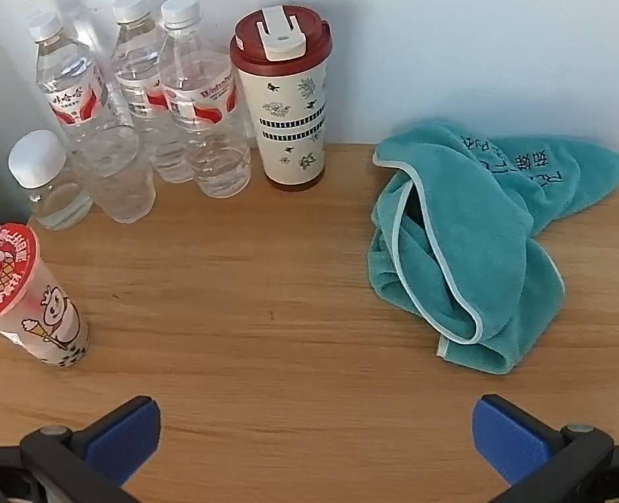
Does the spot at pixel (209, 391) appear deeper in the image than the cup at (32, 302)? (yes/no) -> Yes
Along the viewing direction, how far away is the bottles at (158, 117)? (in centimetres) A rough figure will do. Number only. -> 46
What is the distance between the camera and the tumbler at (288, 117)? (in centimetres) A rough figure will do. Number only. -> 44
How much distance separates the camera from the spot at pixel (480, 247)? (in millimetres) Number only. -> 428
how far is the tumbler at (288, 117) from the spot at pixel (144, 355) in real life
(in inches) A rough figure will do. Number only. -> 10
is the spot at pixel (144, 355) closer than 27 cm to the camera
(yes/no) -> No
